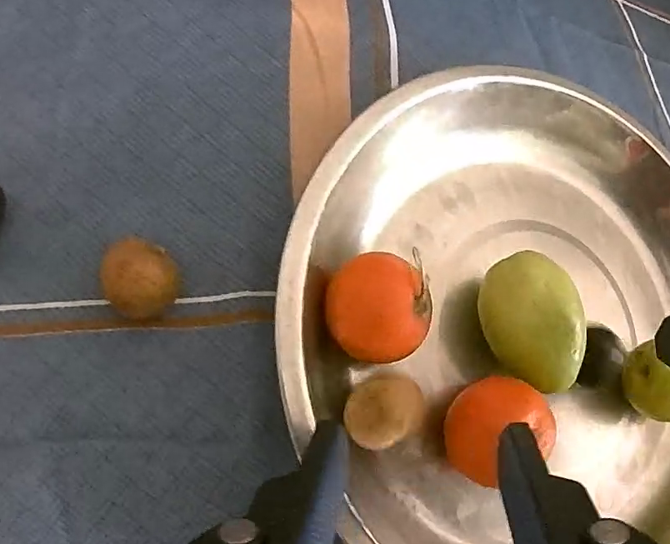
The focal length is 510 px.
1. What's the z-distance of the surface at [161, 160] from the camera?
It's roughly 7.1in from the lens.
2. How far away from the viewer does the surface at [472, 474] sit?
The depth is 6.1in.
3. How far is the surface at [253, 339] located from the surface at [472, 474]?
approx 3.4in
